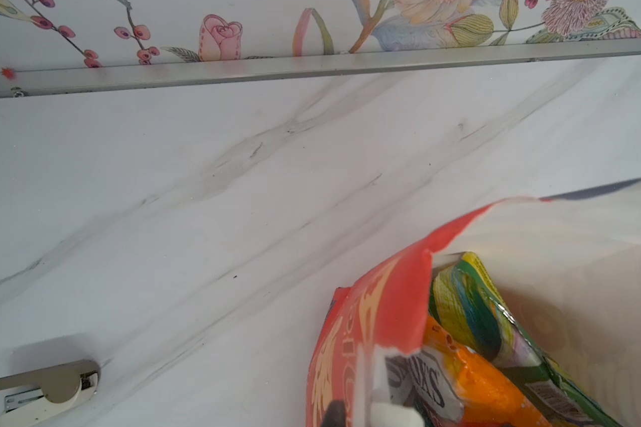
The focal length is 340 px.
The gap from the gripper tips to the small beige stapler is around 28.3 centimetres.
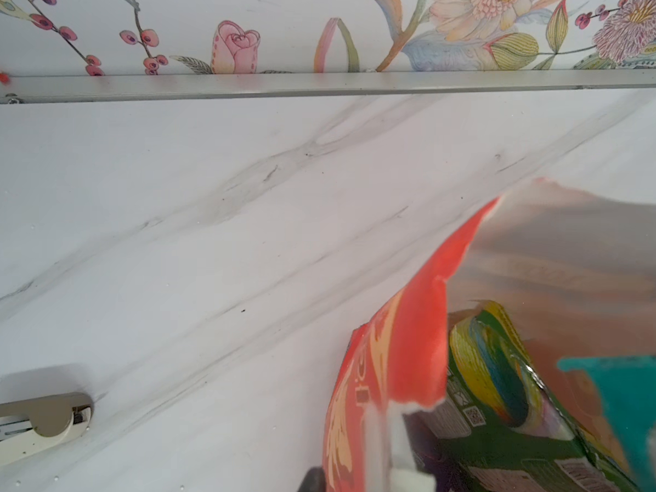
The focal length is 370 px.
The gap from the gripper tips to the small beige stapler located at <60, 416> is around 27.4 centimetres.
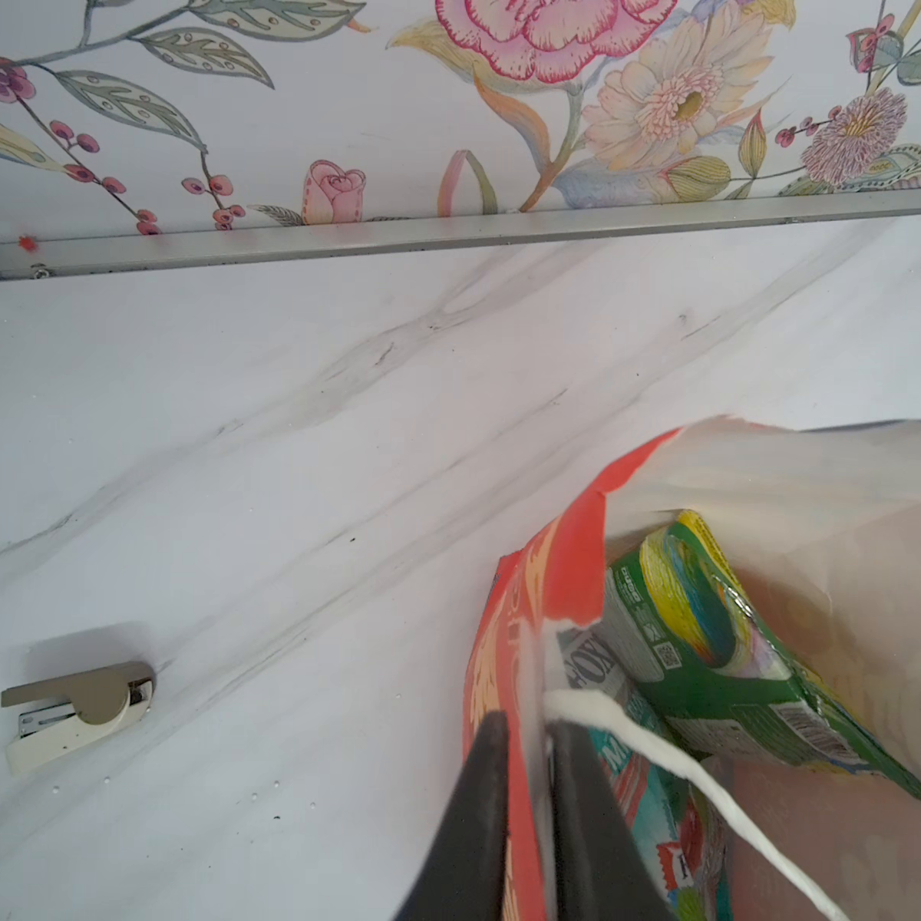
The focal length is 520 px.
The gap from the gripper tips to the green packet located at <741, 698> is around 16.5 centimetres.
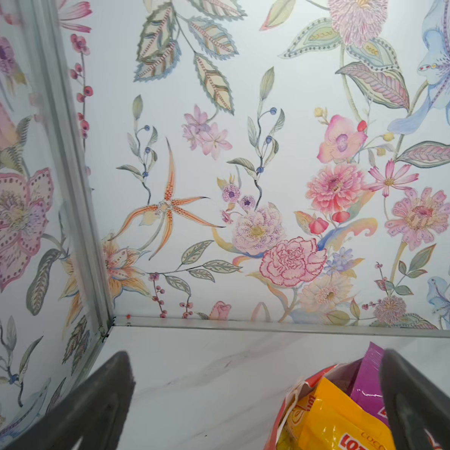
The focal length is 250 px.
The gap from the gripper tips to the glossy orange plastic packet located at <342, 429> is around 17.7 centimetres.
